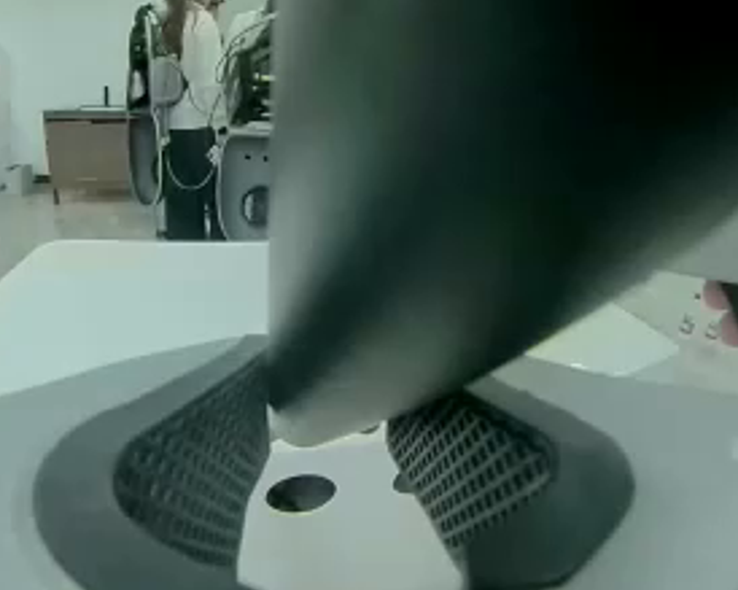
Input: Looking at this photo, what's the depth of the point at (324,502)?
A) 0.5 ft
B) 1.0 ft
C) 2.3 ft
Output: C
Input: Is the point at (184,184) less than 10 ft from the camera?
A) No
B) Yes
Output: B
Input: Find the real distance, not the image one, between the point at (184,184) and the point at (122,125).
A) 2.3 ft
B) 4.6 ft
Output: B
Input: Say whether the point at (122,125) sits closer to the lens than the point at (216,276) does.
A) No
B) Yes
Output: A
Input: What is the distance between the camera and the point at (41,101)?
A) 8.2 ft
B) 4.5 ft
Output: A
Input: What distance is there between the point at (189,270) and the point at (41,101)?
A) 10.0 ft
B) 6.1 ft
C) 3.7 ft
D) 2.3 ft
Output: A
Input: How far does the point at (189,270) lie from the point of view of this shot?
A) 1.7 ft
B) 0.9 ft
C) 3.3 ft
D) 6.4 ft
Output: C
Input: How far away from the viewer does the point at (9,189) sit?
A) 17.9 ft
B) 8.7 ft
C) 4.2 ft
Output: B
